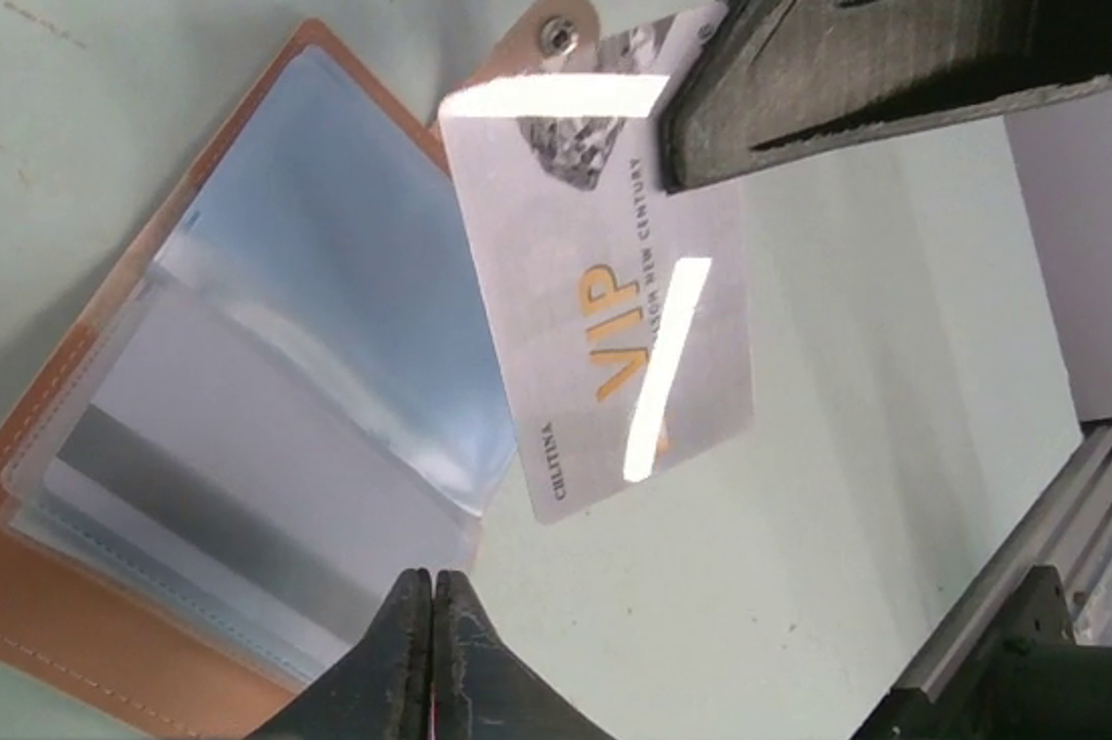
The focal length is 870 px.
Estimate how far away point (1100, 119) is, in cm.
55.0
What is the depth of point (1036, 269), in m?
0.542
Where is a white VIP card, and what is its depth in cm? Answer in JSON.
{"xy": [606, 257], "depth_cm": 15.4}
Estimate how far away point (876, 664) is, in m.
0.353
